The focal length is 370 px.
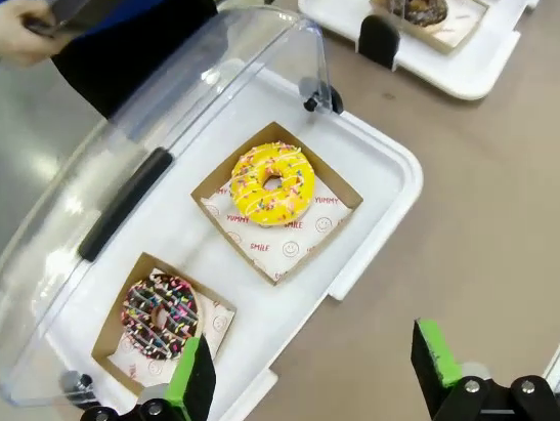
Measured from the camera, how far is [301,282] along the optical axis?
0.387 meters

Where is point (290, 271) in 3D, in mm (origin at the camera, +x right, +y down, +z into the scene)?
(10, 63, 379)

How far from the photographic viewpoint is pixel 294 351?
0.372 meters

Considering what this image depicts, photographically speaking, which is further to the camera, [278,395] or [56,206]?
[278,395]

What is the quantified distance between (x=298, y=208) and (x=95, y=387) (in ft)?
1.034

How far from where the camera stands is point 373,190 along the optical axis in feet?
1.327

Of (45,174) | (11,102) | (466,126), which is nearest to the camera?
(466,126)

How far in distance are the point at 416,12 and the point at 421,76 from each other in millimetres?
116

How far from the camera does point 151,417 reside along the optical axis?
0.287ft

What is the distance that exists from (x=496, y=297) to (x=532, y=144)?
0.210m

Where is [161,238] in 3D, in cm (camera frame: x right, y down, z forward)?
(-14.2, 3.2, 42.6)

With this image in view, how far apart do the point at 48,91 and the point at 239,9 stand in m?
2.083

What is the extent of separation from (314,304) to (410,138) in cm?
22.9

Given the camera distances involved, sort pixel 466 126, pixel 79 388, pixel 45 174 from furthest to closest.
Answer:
pixel 45 174 → pixel 466 126 → pixel 79 388

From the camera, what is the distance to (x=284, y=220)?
1.272 ft

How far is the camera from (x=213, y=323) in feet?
1.214

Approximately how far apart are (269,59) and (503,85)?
357mm

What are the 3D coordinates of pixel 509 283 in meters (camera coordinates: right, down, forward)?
(0.259, 0.081, 0.358)

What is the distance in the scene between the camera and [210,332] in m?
0.368

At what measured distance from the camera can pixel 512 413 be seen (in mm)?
78

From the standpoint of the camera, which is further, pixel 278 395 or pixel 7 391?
pixel 278 395

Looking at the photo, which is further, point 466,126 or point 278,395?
point 466,126

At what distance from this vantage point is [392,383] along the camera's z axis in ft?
1.137
